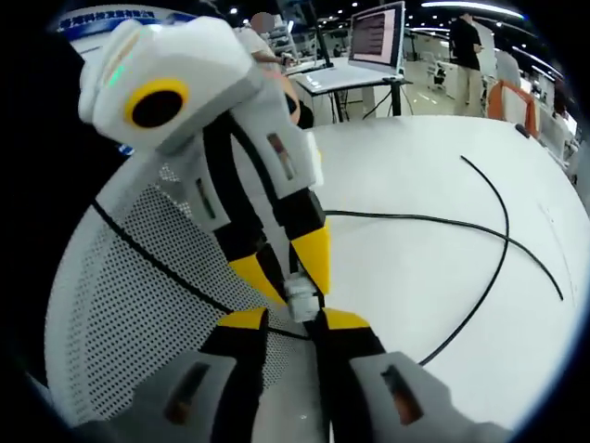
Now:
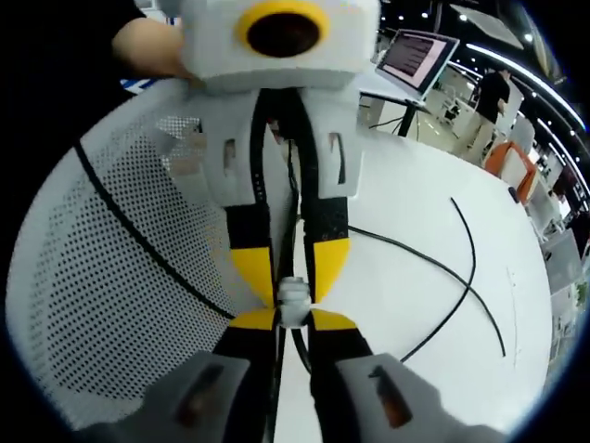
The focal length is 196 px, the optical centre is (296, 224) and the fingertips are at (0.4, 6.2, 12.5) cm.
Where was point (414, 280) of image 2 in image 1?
[447, 249]
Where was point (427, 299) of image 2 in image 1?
[466, 264]
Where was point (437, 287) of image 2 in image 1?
[474, 248]
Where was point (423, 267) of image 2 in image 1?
[453, 233]
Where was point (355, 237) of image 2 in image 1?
[374, 222]
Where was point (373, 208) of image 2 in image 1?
[386, 191]
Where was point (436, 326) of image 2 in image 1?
[484, 289]
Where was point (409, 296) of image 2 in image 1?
[446, 266]
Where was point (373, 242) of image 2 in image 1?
[394, 222]
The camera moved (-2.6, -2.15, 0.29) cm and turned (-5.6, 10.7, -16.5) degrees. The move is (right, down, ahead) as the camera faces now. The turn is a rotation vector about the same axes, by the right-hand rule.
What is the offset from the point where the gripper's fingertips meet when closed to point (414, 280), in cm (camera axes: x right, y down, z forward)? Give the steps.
Match in image 1: (447, 249)
Lens distortion: too large to triangulate
Estimated depth ≈ 25.6 cm
Right of the camera ≈ 18.3 cm
Down from the camera ≈ 8.9 cm
Offset = (right, down, depth) - fingertips = (18.3, 8.9, 25.6) - (0.4, 6.2, 12.5) = (17.9, 2.7, 13.1) cm
Between the fingers? no
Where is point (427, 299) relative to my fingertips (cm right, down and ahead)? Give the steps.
Match in image 1: (466, 264)
Lens distortion: too large to triangulate
Estimated depth ≈ 23.8 cm
Right of the camera ≈ 20.3 cm
Down from the camera ≈ 11.7 cm
Offset = (right, down, depth) - fingertips = (20.3, 11.7, 23.8) - (0.4, 6.2, 12.5) = (19.9, 5.5, 11.3) cm
Between the fingers? no
